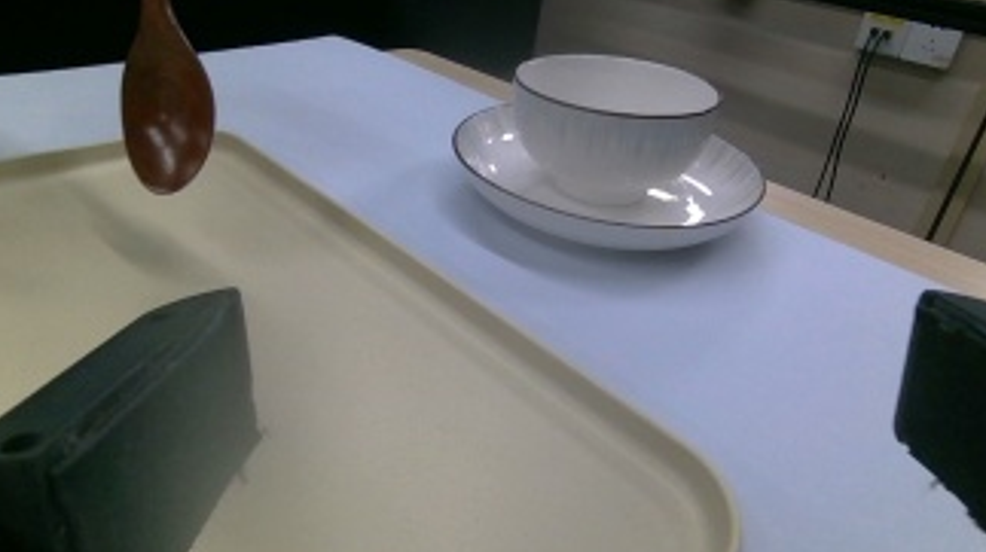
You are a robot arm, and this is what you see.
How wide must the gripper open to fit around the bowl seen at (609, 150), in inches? That'd be about 4 in.
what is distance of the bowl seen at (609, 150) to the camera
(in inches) That's 13 in.
